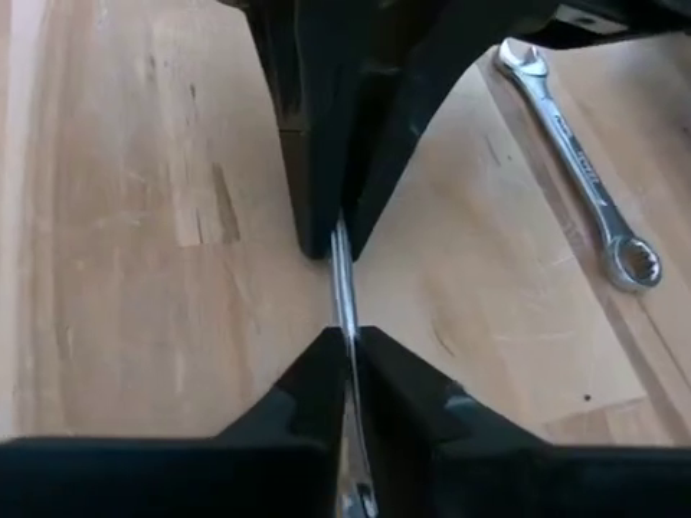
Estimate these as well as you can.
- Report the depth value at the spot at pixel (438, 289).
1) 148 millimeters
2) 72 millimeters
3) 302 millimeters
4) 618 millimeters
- 1
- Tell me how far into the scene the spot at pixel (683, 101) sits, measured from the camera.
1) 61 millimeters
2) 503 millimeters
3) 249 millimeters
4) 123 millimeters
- 3
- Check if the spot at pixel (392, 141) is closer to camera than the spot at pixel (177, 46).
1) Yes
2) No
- 1
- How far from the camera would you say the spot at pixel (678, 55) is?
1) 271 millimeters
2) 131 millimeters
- 1
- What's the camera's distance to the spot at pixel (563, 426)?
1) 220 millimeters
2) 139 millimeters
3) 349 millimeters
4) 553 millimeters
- 2
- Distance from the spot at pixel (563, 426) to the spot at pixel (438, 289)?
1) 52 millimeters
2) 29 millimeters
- 1
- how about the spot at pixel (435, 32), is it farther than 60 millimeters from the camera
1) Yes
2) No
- 1
